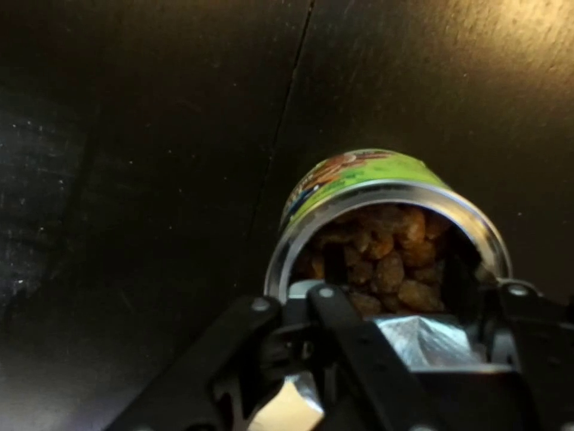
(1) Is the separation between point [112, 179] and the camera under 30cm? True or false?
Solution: true
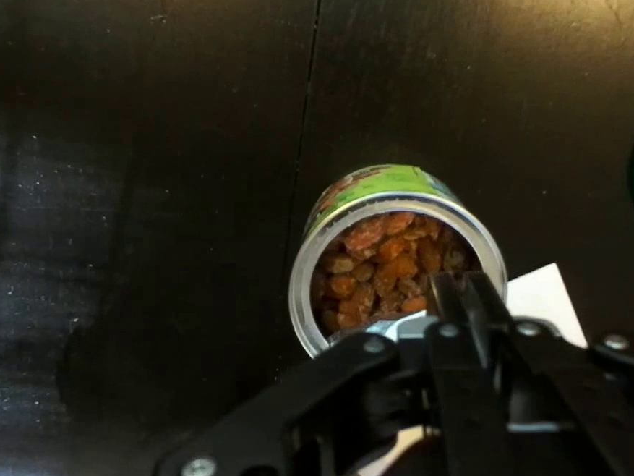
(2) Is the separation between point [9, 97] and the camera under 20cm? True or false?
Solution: false
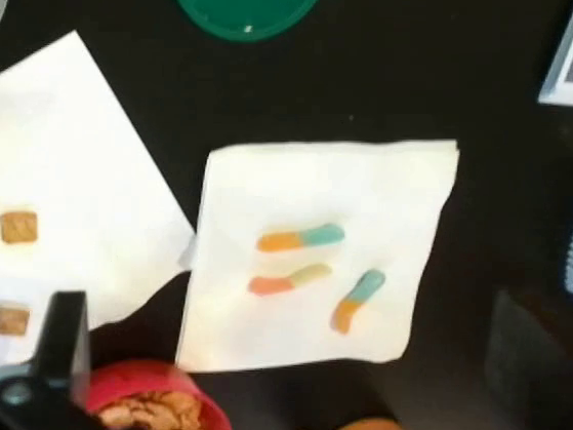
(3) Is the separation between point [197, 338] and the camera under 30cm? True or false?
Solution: false
